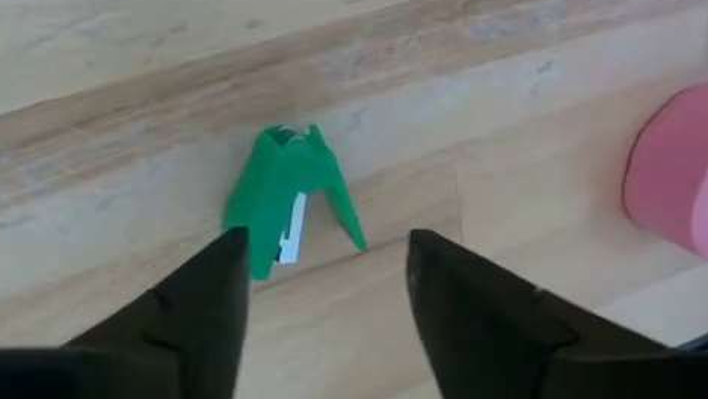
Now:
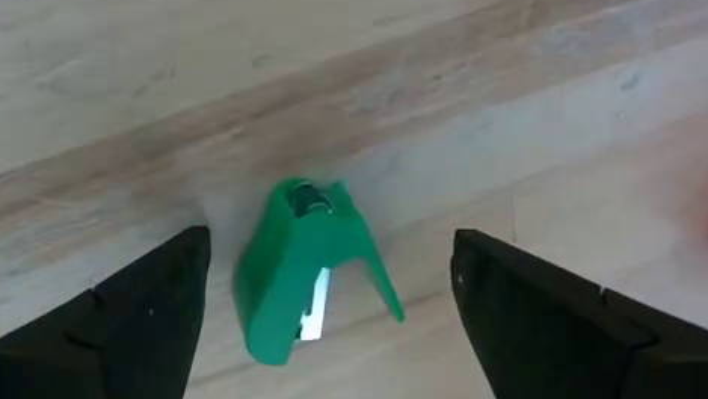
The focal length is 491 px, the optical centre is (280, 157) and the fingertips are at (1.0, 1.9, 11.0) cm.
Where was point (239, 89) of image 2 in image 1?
[236, 47]
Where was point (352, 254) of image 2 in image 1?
[325, 185]
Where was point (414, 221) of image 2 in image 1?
[375, 172]
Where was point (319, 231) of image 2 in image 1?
[297, 159]
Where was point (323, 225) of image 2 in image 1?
[301, 154]
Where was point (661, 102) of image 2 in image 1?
[570, 84]
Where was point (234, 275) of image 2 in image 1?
[225, 206]
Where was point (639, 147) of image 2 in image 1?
[554, 121]
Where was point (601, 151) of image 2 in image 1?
[524, 123]
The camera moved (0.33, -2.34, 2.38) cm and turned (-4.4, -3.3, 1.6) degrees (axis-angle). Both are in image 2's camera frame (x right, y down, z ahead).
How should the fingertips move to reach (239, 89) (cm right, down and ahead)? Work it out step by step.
Match in image 1: (236, 47)
Lens distortion: small
With the camera's turn undone = (236, 47) rotated by (4.4, 3.3, -1.6) degrees = (260, 8)
Disparity in y = 8 - 89 = -81 px
Pixels from centre = 8 - 157 = -149 px
Depth = (focal length * move down - pixels from centre * move ahead) / disparity = (491 * (-2.34) - (-149) * 2.38) / (-81) = (-1148.94 - (-354.62)) / (-81) = -794.32 / (-81) = 9.8 cm
Right of the camera = (x - centre x) * depth / focal length = (239 - 280) * 9.8 / 491 = -0.8 cm
Down from the camera = (y - centre y) * depth / focal length = (89 - 157) * 9.8 / 491 = -1.4 cm
Offset = (right, down, depth) - fingertips = (-0.8, -1.4, 9.8) - (1.0, 1.9, 11.0) = (-1.8, -3.3, -1.2) cm
Between the fingers? no
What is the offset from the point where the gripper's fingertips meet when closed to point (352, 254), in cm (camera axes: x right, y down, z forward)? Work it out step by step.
Match in image 1: (325, 185)
Lens distortion: small
With the camera's turn undone = (325, 185) rotated by (4.4, 3.3, -1.6) degrees = (354, 146)
Disparity in y = 146 - 254 = -108 px
Pixels from centre = 146 - 157 = -11 px
Depth = (focal length * move down - pixels from centre * move ahead) / disparity = (491 * (-2.34) - (-11) * 2.38) / (-108) = (-1148.94 - (-26.18)) / (-108) = -1122.76 / (-108) = 10.4 cm
Right of the camera = (x - centre x) * depth / focal length = (352 - 280) * 10.4 / 491 = 1.5 cm
Down from the camera = (y - centre y) * depth / focal length = (254 - 157) * 10.4 / 491 = 2.1 cm
Offset = (right, down, depth) - fingertips = (1.5, 2.1, 10.4) - (1.0, 1.9, 11.0) = (0.5, 0.2, -0.6) cm
Between the fingers? yes
